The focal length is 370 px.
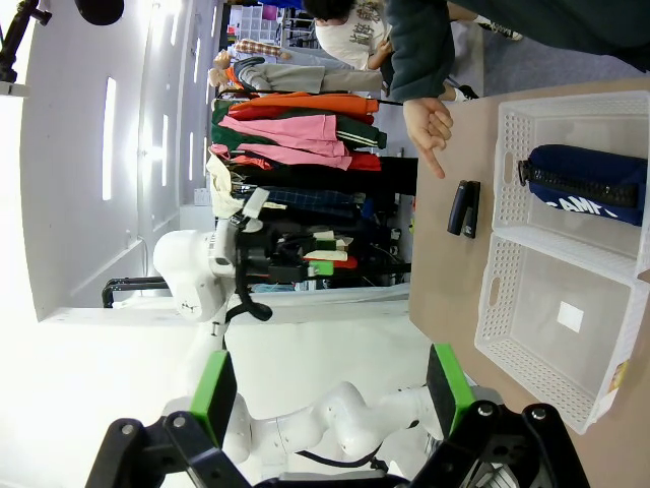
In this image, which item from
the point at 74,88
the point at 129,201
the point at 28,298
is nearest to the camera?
the point at 28,298

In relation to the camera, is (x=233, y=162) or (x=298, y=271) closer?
(x=298, y=271)

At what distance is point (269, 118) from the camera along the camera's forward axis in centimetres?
175.9

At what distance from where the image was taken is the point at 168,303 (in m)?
2.011

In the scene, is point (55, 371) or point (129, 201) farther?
point (129, 201)

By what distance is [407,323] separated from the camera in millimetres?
2107

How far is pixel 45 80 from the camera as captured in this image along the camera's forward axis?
5.057 ft

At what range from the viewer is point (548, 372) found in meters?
0.495

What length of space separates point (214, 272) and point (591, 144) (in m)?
0.642

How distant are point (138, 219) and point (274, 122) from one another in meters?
2.562

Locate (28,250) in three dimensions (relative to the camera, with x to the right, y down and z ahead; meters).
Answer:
(-1.596, 0.008, 1.518)

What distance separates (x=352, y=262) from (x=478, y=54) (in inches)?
58.13

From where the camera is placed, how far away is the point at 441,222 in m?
0.868

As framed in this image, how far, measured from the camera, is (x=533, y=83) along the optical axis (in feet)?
4.687

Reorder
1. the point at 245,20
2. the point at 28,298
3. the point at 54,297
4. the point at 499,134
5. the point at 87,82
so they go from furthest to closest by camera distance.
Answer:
the point at 245,20 → the point at 87,82 → the point at 54,297 → the point at 28,298 → the point at 499,134

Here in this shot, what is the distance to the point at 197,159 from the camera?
6.493 m

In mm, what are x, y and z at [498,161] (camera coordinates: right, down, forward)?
(279, -143, 544)

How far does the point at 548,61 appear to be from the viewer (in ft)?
4.281

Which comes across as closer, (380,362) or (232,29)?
(380,362)

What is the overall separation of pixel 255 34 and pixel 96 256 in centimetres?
639.0

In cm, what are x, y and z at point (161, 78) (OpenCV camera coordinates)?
(-214.4, -221.8, 412.4)

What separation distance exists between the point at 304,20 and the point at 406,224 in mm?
5920

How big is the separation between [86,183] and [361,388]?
2381mm
